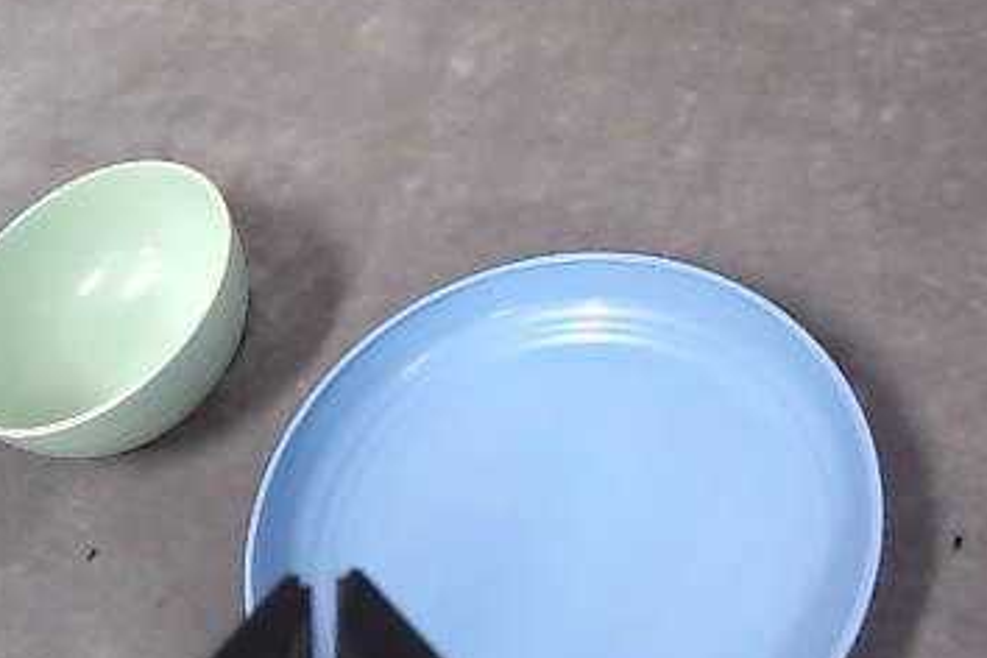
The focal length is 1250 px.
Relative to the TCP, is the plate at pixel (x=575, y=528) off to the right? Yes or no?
Yes.
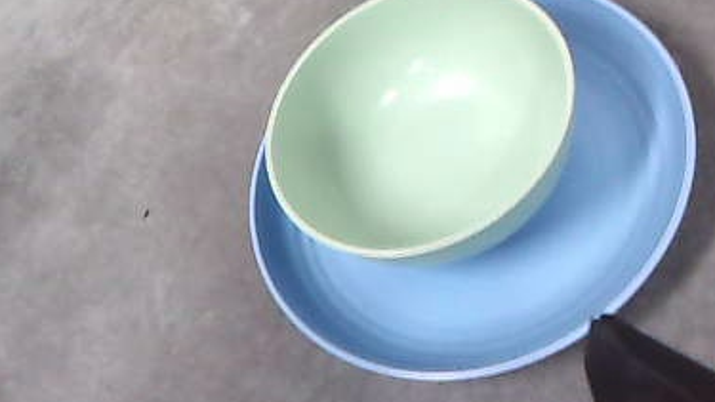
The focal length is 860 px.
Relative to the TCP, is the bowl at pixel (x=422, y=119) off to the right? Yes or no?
Yes.
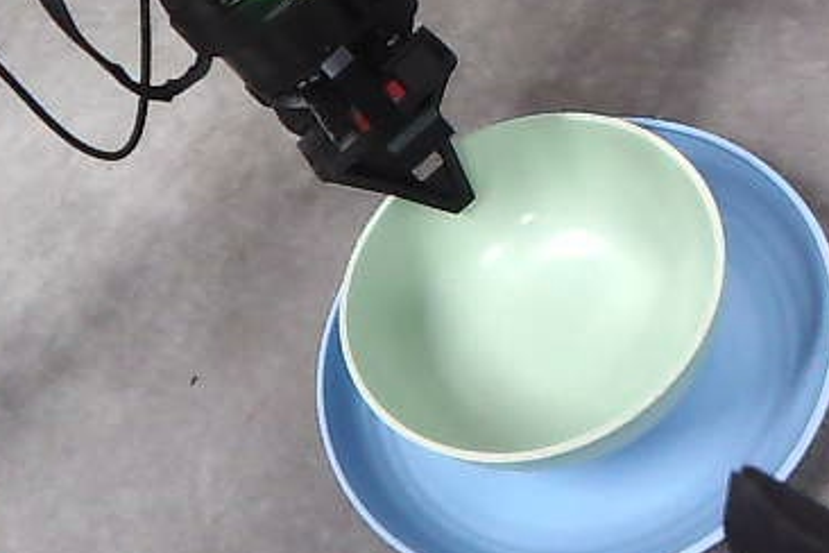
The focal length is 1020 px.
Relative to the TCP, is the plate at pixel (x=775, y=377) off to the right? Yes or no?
Yes.
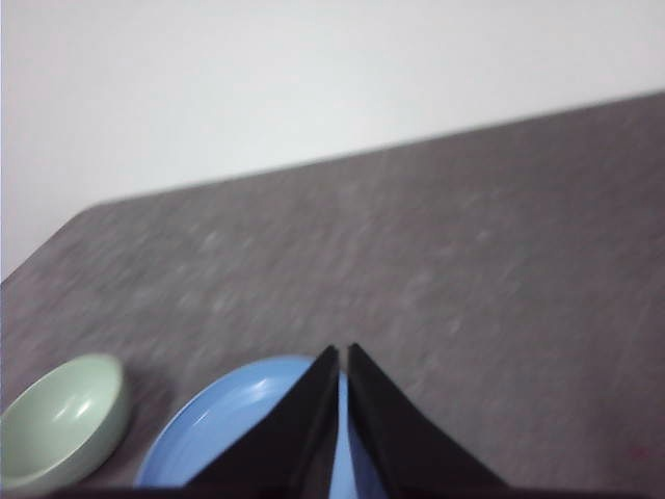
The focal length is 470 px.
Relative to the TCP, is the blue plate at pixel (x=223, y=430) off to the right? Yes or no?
No.
